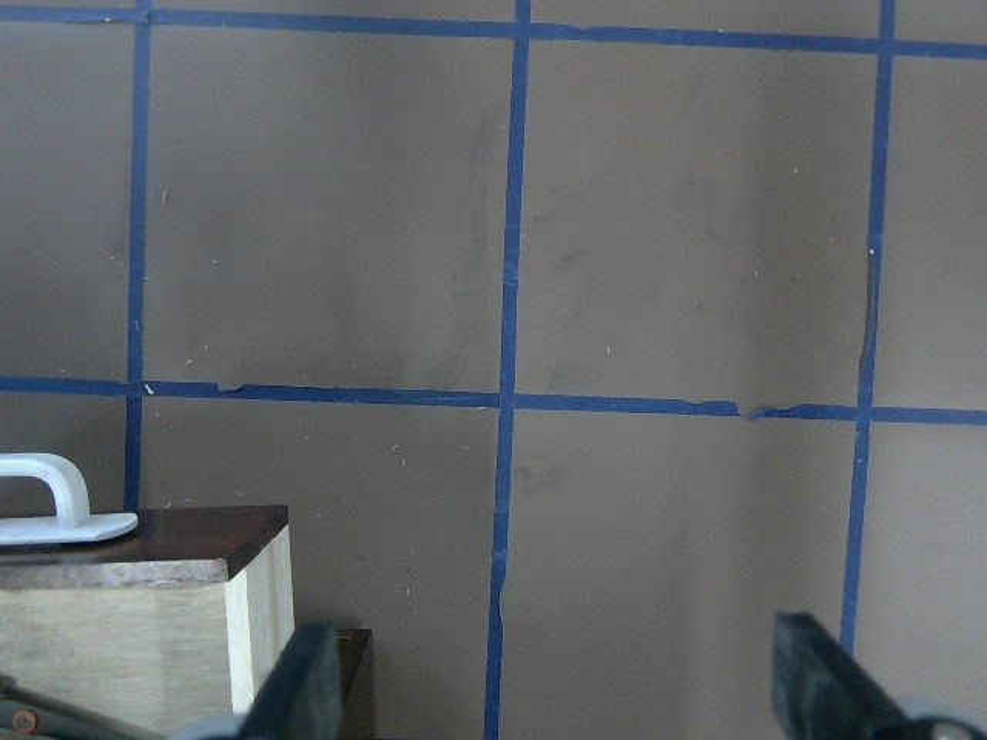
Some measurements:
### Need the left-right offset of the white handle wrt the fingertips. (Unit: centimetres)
23.7 cm to the left, roughly.

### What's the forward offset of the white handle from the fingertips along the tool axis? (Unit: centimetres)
18.8 cm in the pointing direction.

